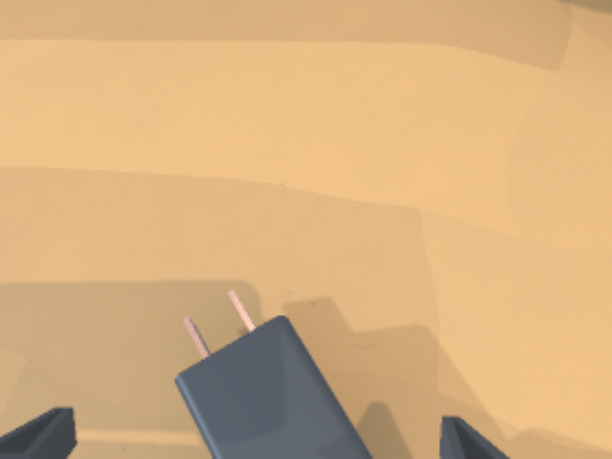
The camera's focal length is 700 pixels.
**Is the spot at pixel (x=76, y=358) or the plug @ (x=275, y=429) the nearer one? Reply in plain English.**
The plug @ (x=275, y=429), it seems.

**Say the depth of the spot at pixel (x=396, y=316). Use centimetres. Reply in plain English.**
Approximately 17.4 centimetres.

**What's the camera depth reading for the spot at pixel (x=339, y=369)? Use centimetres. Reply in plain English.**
Approximately 16.9 centimetres.

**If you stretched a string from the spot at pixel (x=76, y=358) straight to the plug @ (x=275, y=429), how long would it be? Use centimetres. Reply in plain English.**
That's roughly 6.6 centimetres.

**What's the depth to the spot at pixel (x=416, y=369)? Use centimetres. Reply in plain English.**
It's about 16.6 centimetres away.

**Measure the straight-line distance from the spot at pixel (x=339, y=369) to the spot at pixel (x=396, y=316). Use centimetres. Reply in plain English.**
Just about 2.0 centimetres.

